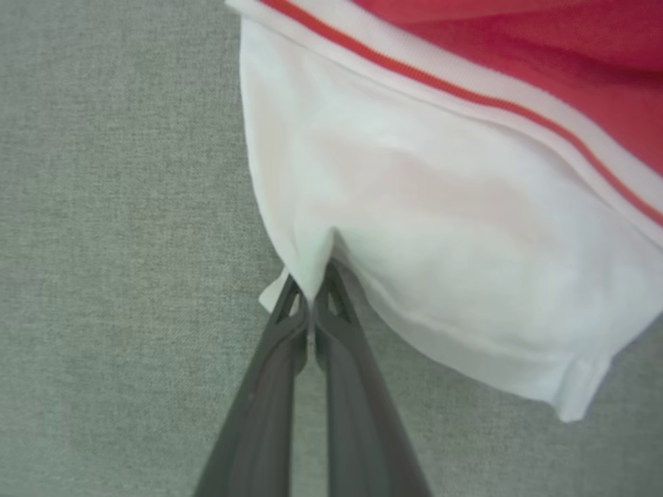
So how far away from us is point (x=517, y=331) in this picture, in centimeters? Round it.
11 cm
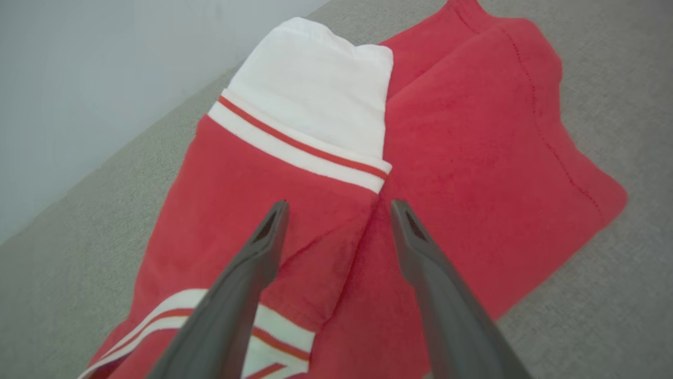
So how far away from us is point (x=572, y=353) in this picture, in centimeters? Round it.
11 cm
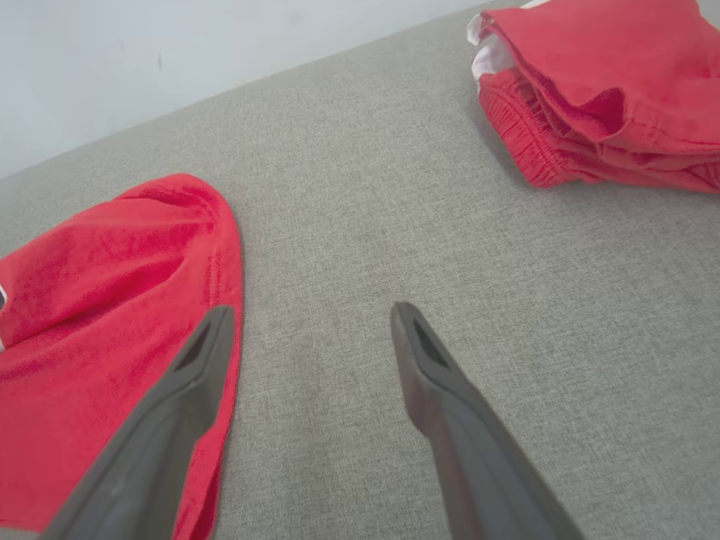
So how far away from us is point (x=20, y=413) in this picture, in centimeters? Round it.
19 cm
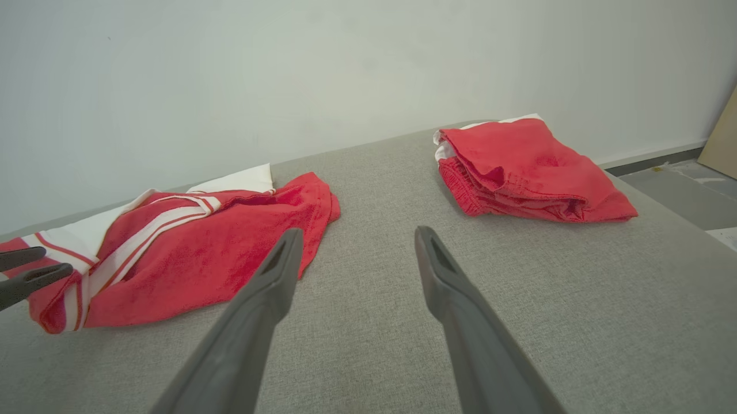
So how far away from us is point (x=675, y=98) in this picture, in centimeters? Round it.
69 cm
